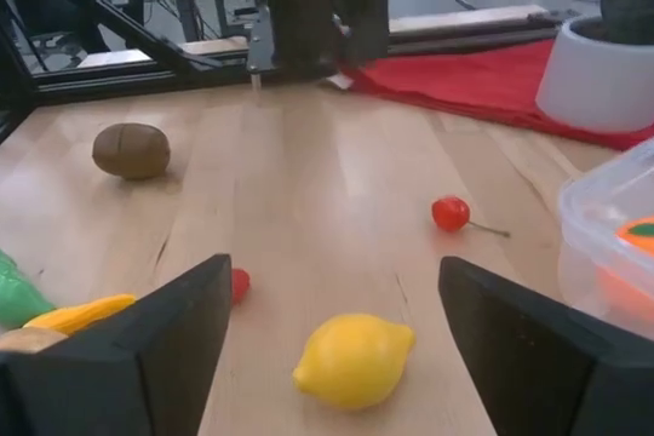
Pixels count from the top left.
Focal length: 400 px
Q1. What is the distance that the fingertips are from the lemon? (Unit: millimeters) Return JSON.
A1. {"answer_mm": 84}

